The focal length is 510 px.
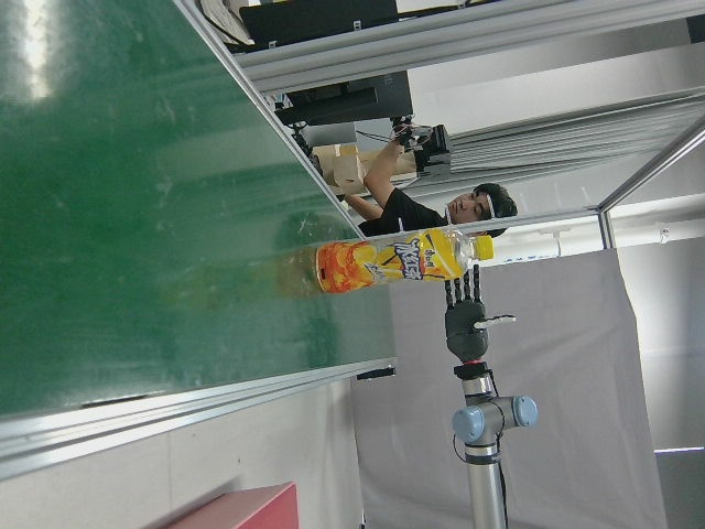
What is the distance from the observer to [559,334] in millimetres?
1641

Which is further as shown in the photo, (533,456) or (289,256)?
(533,456)

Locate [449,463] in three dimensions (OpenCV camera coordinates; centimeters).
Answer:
(30.8, 64.1, 163.4)

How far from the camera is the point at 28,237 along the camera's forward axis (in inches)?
7.23

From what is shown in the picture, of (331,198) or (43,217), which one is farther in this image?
(331,198)

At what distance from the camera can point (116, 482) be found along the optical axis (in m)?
0.519

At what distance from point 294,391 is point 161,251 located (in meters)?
0.252

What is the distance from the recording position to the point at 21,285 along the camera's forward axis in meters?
0.178

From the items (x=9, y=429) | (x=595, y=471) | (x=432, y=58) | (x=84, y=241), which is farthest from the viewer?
(x=595, y=471)

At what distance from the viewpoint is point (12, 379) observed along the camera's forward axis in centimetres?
17.1

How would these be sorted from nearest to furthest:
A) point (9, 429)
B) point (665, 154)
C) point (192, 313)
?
point (9, 429)
point (192, 313)
point (665, 154)

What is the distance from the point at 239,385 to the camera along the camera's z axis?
13.95 inches

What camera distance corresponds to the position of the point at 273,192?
1.638 feet

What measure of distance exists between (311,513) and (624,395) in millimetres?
1041

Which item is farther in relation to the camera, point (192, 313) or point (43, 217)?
point (192, 313)

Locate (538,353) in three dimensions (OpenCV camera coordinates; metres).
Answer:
(0.595, 0.288, 1.644)

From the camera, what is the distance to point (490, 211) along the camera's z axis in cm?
186.2

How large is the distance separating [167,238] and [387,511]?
1611 mm

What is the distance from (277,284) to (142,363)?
0.756 ft

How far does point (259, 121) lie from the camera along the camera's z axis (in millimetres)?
486

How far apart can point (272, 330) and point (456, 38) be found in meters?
0.411

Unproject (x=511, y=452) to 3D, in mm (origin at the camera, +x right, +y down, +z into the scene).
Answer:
(498, 595, 1606)

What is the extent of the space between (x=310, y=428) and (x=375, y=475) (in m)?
0.585
